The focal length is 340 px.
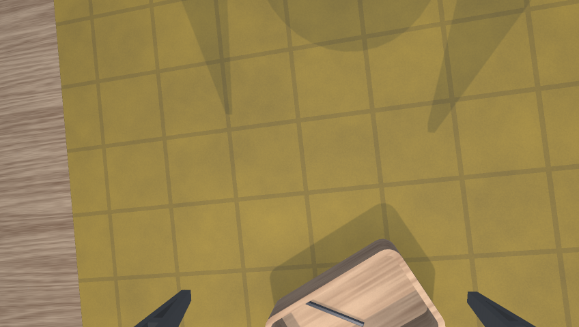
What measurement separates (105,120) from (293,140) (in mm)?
141

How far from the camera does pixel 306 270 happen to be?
22.4 cm

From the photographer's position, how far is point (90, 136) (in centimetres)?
25.1

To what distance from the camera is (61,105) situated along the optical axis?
3.381ft

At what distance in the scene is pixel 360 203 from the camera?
21.9cm

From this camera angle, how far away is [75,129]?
9.98 inches

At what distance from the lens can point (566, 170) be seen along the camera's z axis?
0.20 m

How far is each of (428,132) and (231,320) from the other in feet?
0.60

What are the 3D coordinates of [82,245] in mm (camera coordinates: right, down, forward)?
(-154, 61, 251)

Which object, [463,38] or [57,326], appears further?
[57,326]

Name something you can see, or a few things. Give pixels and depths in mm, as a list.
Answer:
- tray [361, 294]: 215 mm

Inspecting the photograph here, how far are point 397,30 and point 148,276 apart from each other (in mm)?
240

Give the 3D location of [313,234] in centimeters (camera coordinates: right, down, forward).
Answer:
(1.6, 4.7, 22.4)

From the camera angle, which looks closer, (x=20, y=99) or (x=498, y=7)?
(x=498, y=7)

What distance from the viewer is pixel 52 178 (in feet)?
3.39

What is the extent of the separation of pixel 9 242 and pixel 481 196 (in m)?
1.32

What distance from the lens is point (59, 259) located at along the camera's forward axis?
102.5 centimetres
